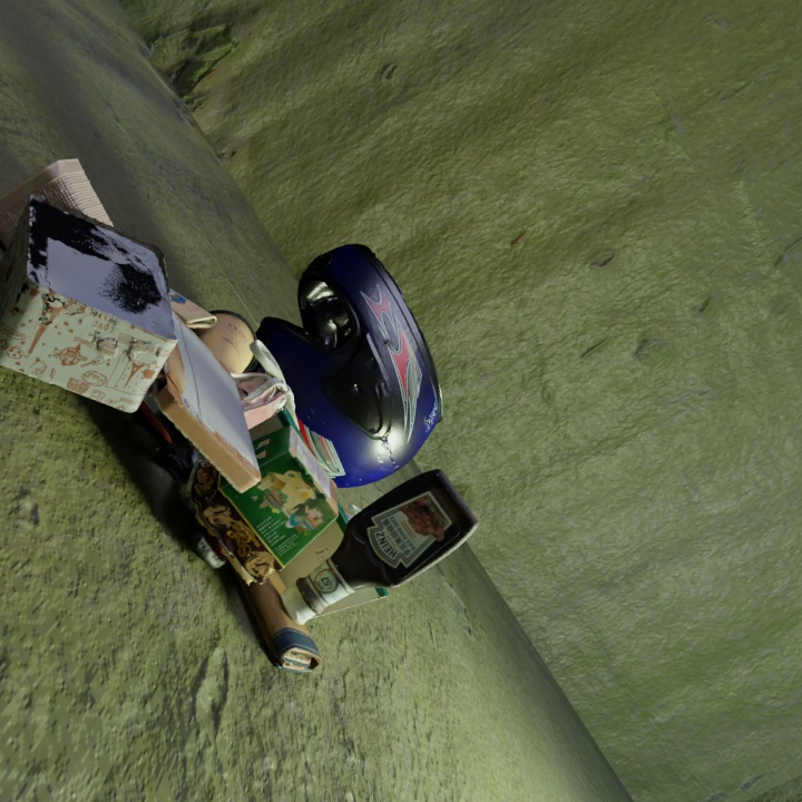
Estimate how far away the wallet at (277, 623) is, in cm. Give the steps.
Opposite edges: (237, 570), (305, 672)
Physical size ≈ 12.0 cm
Size in the image = √((305 − 237)² + (672 − 570)²) = 123 px
Focal length ≈ 1020 px
Depth = focal length × physical size ÷ size in the image = 1020 × 12.0 ÷ 123 = 99.5 cm
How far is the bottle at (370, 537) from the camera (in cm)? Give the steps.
Opposite edges: (286, 612), (460, 496)
Physical size ≈ 19.7 cm
Size in the image = √((460 − 286)² + (612 − 496)²) = 209 px
Depth = focal length × physical size ÷ size in the image = 1020 × 19.7 ÷ 209 = 96.1 cm
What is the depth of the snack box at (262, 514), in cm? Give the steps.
Opposite edges: (204, 460), (277, 588)
Physical size ≈ 13.7 cm
Size in the image = √((277 − 204)² + (588 − 460)²) = 147 px
Depth = focal length × physical size ÷ size in the image = 1020 × 13.7 ÷ 147 = 95.1 cm
